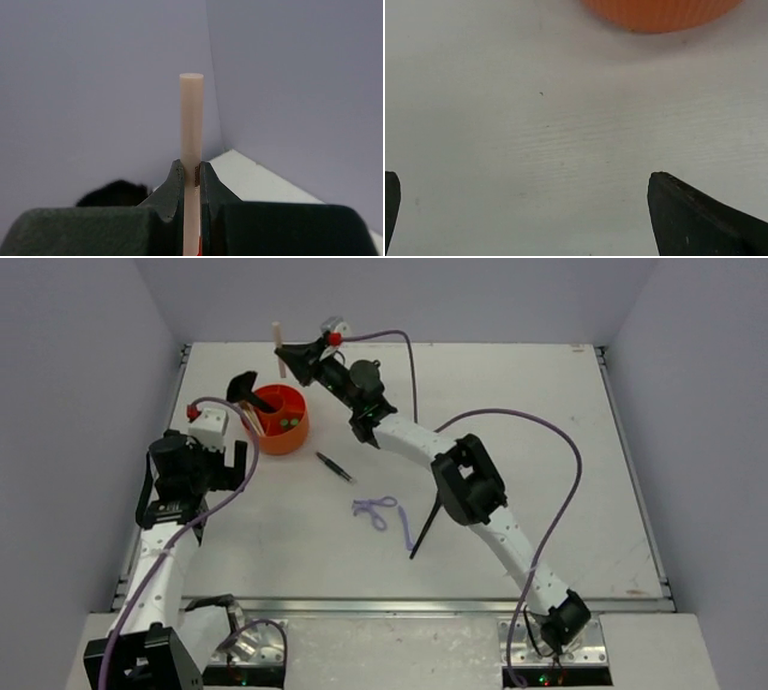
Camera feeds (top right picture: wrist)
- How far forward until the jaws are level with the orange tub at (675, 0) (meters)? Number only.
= 0.113
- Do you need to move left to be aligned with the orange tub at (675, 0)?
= no
